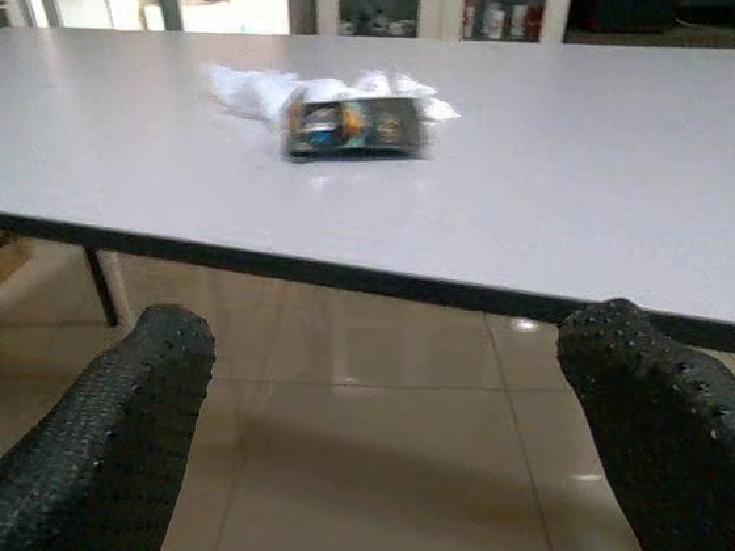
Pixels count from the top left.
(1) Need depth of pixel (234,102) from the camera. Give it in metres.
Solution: about 0.442 metres
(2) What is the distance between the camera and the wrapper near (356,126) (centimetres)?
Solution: about 34.8 centimetres
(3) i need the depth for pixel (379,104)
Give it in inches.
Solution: about 14.1 inches
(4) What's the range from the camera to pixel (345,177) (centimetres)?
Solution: about 33.3 centimetres
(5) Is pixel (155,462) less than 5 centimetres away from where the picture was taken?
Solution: no
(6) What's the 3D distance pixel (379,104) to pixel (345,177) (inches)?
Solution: about 2.5 inches
